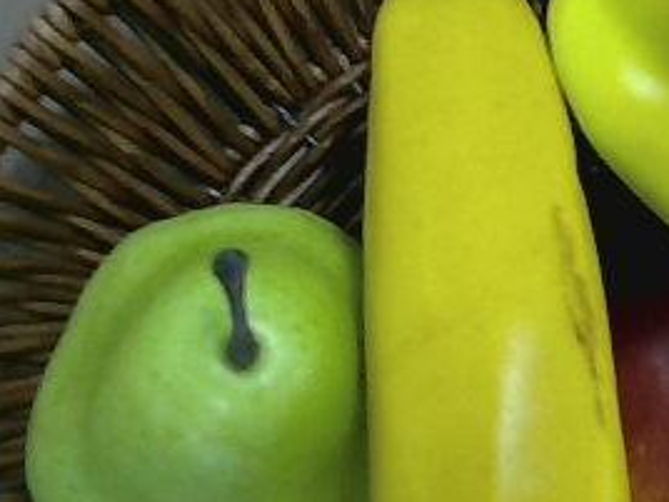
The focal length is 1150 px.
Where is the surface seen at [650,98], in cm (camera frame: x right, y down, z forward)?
(5.3, -2.6, 18.8)

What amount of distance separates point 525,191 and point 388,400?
38 millimetres

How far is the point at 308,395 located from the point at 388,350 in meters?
0.016

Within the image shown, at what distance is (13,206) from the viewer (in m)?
0.236

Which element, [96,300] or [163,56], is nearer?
[96,300]

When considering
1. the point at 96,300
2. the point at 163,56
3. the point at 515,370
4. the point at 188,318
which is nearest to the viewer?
the point at 515,370

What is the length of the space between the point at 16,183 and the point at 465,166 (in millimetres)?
98

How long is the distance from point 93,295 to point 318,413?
0.160ft

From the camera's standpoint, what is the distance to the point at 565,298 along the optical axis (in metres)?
0.168

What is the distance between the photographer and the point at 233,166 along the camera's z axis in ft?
0.811

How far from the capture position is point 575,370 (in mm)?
165

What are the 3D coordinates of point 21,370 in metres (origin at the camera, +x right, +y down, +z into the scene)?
(-0.059, 0.023, 0.235)

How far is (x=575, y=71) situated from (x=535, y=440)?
6.7cm

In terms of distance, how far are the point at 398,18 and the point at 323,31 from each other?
4.1 centimetres

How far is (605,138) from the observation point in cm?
19.3

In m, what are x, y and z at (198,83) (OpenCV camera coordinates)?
(-0.027, -0.034, 0.242)

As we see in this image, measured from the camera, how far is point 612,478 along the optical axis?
0.538ft

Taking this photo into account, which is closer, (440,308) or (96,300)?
(440,308)

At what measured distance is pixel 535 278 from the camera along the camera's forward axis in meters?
0.168

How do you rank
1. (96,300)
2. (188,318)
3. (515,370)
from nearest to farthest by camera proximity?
(515,370) → (188,318) → (96,300)

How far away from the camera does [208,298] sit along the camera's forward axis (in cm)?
18.6

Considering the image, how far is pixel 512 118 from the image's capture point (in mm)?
183
